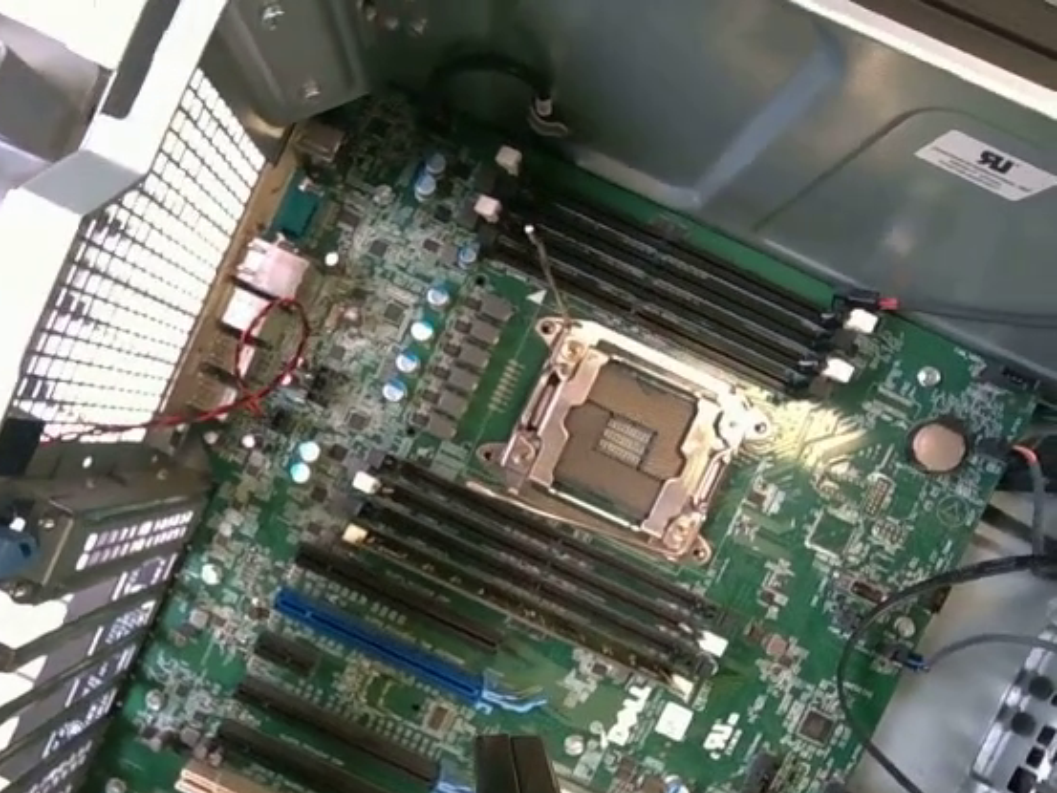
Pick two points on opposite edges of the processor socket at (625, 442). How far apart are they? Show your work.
True size ≈ 8.2 cm
Edge pixels: (528, 400), (719, 483)
Apparent size = √((719 - 528)² + (483 - 400)²) = 208 px
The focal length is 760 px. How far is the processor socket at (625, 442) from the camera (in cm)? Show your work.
Distance = focal length × true size / apparent size = 760 × 8.2 / 208 = 30.0 cm
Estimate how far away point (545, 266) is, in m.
0.29
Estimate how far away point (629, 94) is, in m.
0.24
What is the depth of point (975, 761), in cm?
31.8
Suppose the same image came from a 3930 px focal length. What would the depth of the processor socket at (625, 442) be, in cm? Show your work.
Distance = focal length × true size / apparent size = 3930 × 8.2 / 208 = 154.9 cm
